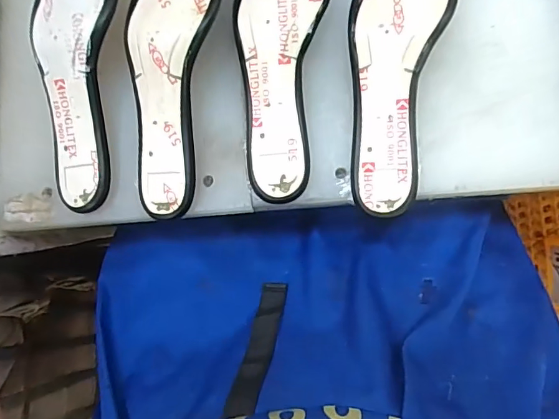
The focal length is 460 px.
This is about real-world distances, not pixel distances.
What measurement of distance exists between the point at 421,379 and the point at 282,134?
223 millimetres

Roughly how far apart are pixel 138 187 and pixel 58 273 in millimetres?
510

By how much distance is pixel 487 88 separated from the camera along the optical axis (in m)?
0.412

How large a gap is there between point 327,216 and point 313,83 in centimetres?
14.8

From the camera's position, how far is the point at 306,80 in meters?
0.408

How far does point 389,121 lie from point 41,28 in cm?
31.4

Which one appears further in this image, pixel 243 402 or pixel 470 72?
pixel 470 72

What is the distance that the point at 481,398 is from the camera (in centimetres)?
34.3

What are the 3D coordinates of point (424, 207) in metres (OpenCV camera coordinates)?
(0.147, -0.002, 0.482)

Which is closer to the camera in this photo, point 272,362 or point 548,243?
point 272,362

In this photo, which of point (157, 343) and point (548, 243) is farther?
point (548, 243)

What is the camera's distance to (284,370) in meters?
0.357

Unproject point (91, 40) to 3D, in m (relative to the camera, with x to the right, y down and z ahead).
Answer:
(-0.164, -0.146, 0.393)

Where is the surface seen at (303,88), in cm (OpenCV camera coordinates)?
(2.0, -10.6, 40.8)

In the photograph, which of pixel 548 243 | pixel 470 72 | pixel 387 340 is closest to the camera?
pixel 387 340

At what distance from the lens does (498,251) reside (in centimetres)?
46.8

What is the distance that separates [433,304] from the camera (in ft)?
1.363

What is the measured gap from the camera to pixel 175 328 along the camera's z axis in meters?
0.442

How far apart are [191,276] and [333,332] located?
16.5cm

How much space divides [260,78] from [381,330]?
236mm

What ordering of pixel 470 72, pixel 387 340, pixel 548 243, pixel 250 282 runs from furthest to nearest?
1. pixel 548 243
2. pixel 250 282
3. pixel 470 72
4. pixel 387 340

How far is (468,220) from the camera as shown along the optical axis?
46.5cm

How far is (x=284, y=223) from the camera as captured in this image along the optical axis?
503 millimetres
